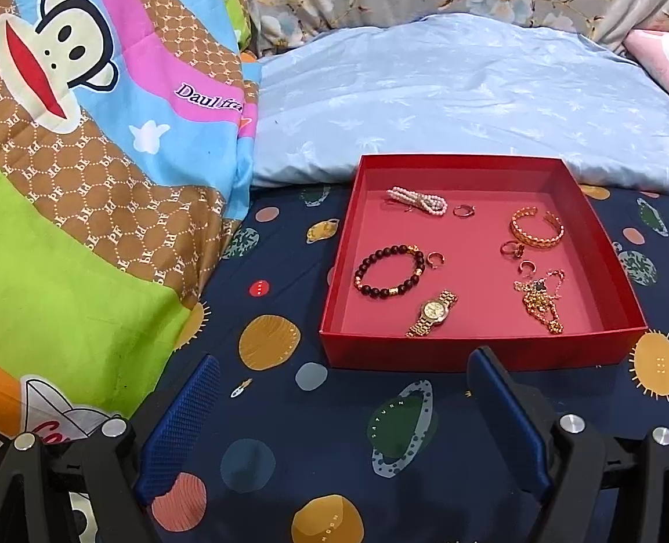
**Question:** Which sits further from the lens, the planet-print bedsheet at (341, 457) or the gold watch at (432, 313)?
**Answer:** The gold watch.

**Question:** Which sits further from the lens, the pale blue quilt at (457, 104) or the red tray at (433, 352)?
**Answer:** The pale blue quilt.

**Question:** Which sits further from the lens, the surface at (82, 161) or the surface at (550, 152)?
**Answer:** The surface at (550, 152).

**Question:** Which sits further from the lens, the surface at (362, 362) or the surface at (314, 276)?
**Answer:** The surface at (314, 276).

